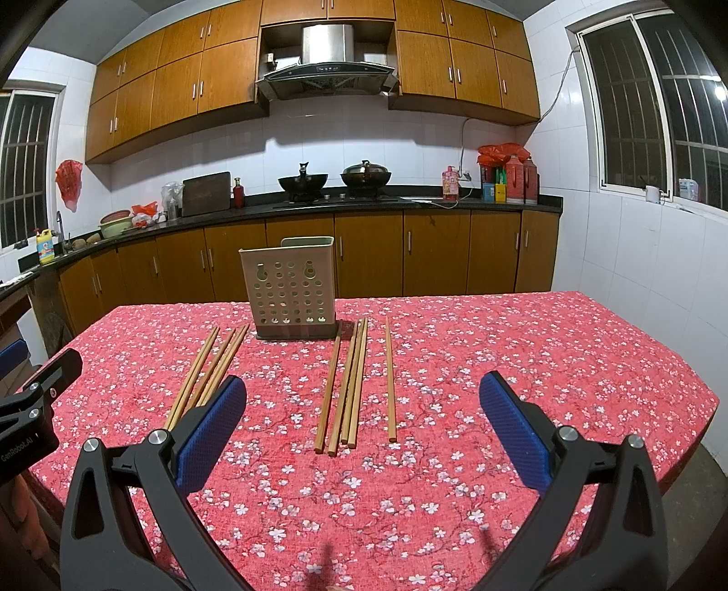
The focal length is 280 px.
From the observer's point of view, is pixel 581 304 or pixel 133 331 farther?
pixel 581 304

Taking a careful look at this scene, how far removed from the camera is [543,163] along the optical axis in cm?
161.5

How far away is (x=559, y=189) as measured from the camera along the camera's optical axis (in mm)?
1521

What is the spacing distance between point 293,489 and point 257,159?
6.872 ft

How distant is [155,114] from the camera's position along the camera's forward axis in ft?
4.01

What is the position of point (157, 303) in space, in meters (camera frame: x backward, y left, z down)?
(-1.491, 1.356, 0.050)

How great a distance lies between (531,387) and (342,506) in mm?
250

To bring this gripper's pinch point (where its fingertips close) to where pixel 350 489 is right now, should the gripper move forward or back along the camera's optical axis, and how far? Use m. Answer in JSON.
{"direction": "forward", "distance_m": 0.056}

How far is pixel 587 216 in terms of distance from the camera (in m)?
1.31

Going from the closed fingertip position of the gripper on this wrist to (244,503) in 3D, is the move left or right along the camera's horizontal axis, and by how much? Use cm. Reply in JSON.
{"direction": "left", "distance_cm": 9.6}

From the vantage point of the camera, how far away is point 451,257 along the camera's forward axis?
159.4cm

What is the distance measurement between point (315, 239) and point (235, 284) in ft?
4.24

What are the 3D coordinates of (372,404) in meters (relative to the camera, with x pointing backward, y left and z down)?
(-0.282, -0.009, 0.116)

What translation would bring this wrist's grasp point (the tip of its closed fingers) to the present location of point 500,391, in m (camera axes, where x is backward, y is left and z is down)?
(0.038, -0.050, -0.001)

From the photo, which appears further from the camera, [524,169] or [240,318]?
[524,169]

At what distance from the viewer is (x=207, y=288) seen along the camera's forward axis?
150.5cm

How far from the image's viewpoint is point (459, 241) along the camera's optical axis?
156.1cm

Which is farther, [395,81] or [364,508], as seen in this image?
[395,81]

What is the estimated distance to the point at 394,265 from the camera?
1577mm

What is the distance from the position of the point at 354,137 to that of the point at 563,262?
1.73 metres

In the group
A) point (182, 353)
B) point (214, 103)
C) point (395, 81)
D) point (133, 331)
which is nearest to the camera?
point (182, 353)

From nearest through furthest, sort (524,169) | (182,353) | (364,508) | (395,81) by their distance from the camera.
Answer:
1. (364,508)
2. (182,353)
3. (395,81)
4. (524,169)

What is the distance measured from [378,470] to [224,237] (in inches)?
59.83

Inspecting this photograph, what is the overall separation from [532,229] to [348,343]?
1.70 m

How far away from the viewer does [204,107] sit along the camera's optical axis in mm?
1283

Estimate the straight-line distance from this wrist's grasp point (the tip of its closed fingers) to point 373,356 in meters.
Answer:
0.25

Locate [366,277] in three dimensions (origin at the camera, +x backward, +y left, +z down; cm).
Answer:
(-158.9, -1.7, -9.9)
